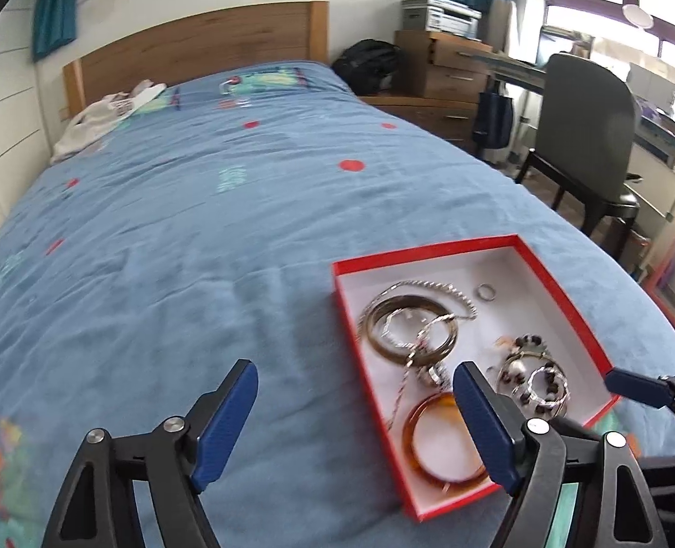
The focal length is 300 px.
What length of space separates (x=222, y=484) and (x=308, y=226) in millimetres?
278

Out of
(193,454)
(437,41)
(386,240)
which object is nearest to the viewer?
(193,454)

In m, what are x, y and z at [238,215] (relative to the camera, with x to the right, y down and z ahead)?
(-0.128, -0.076, 0.368)

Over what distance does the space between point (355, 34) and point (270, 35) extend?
1.677 ft

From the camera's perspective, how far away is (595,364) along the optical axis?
0.599 feet

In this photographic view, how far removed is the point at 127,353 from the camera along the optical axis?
218 mm

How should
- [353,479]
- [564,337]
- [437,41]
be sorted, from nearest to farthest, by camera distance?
[353,479] < [564,337] < [437,41]

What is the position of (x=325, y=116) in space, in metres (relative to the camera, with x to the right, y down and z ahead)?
(-0.037, -0.428, 0.736)

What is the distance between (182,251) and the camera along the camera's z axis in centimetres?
31.5

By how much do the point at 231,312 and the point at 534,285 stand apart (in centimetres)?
29.6

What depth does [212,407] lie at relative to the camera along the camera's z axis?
0.258 ft

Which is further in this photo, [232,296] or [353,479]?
[232,296]

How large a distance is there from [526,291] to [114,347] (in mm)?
416

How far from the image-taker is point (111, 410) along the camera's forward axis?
18.0 cm

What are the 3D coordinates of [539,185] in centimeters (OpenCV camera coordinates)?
(131.7, -59.8, 159.1)

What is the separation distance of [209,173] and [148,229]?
173 millimetres

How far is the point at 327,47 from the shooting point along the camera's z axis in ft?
4.457

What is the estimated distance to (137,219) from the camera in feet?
1.225

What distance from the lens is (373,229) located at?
1.130 feet

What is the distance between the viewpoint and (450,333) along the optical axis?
8.60 inches

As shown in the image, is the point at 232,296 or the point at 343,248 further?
the point at 343,248

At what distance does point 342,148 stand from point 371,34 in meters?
1.501
